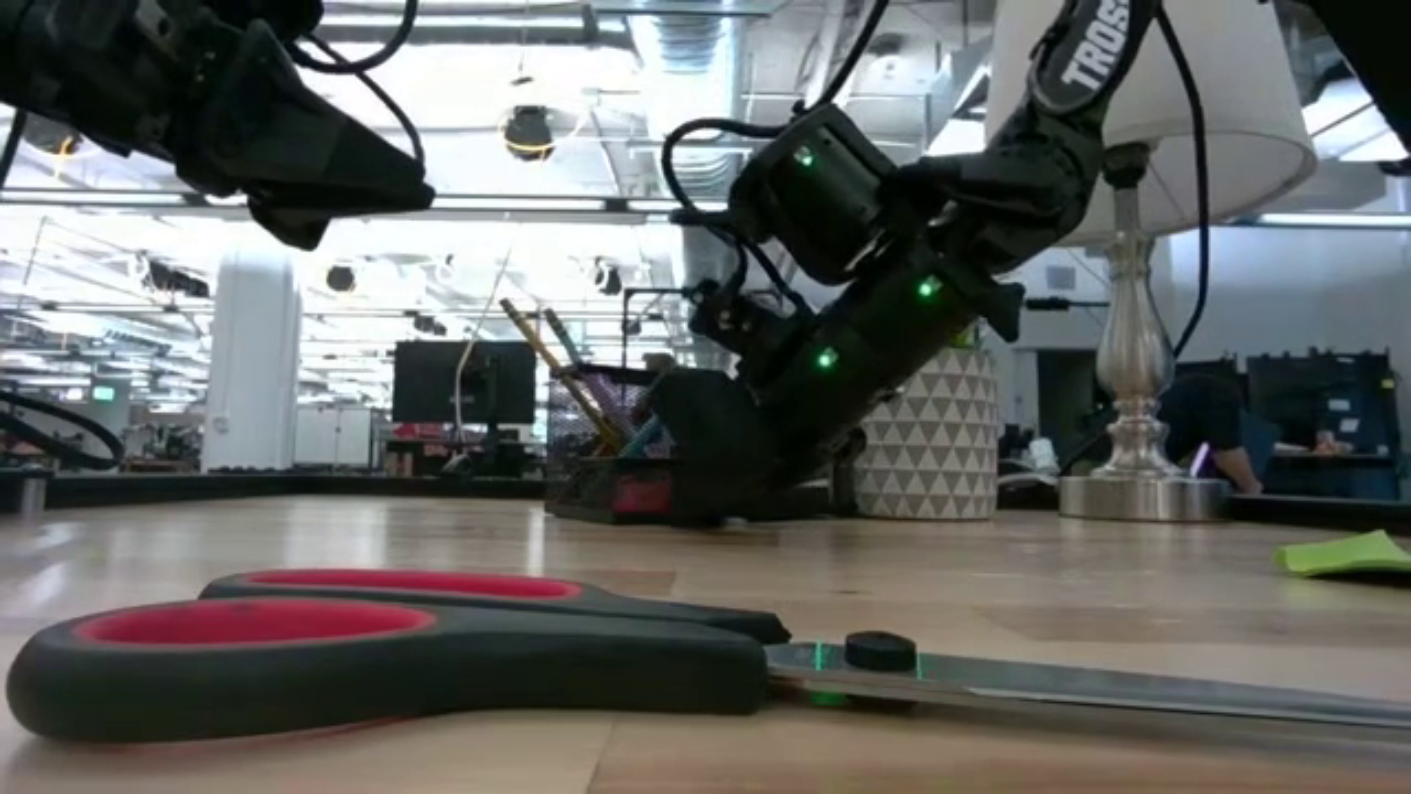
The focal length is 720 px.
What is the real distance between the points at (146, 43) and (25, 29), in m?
0.07
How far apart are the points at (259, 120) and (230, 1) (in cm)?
6.0
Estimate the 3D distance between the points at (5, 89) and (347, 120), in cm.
13.8
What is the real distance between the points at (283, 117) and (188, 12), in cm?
5.5
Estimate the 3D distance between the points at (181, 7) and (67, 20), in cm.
8.1
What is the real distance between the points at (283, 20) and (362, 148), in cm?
9.6
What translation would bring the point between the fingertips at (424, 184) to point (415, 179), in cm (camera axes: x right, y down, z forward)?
0.2, 0.2, -1.5
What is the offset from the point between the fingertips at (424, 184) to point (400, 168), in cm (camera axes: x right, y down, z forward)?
-0.4, -0.2, -1.7
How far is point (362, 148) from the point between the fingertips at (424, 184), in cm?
3.0
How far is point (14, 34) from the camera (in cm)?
28.5
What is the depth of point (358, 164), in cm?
30.7
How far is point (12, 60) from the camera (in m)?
0.29
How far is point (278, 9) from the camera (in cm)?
33.4
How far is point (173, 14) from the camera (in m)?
0.29
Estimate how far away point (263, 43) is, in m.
0.29
